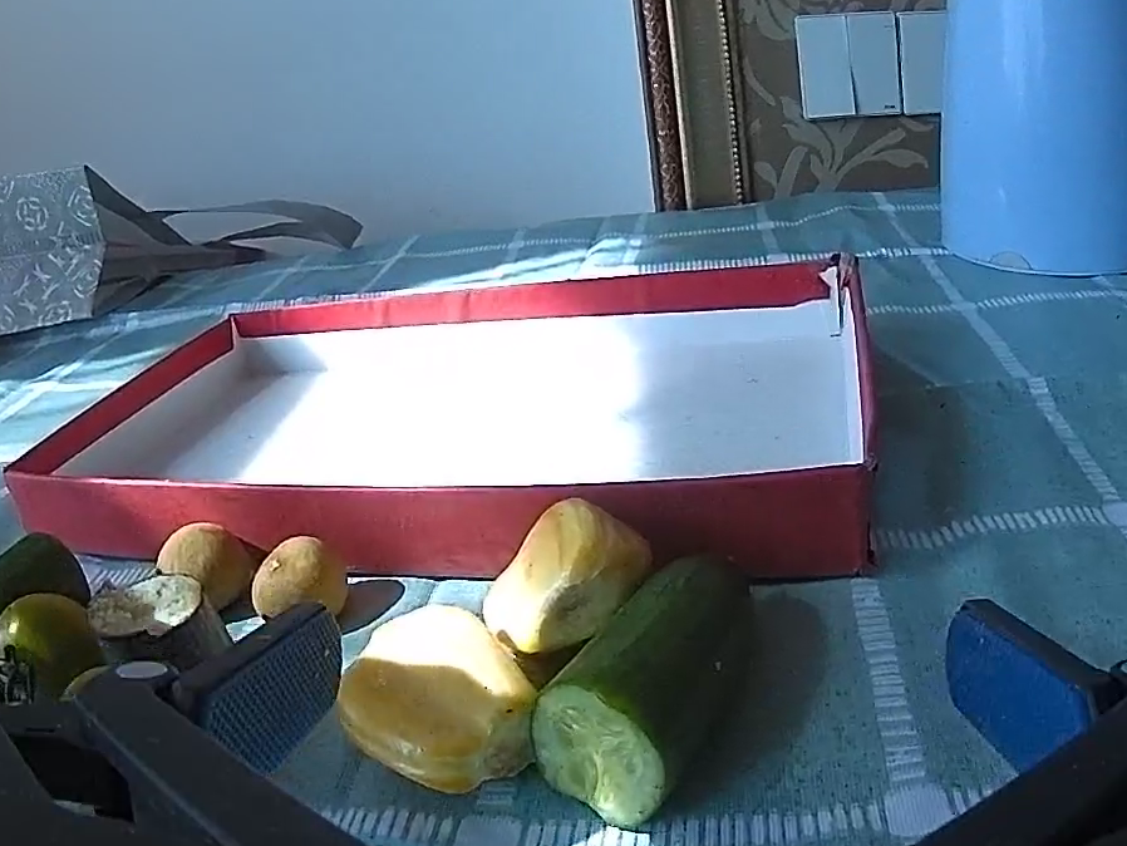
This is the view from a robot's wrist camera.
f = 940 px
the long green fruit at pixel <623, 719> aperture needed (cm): 3.2
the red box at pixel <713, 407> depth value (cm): 36.4
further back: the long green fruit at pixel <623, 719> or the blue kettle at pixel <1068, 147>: blue kettle
